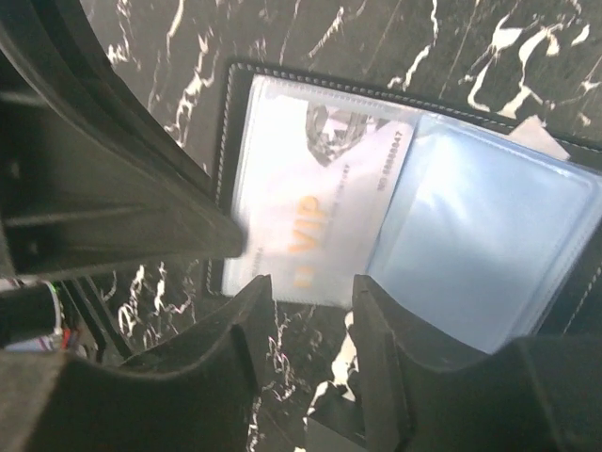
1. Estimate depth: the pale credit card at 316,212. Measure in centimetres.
16.8 cm
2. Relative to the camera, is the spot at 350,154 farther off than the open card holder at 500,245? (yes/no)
yes
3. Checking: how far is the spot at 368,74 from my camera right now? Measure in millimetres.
184 mm
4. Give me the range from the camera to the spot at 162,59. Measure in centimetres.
29.7 cm
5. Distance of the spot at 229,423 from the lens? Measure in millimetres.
78 mm
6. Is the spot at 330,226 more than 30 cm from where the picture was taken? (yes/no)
no
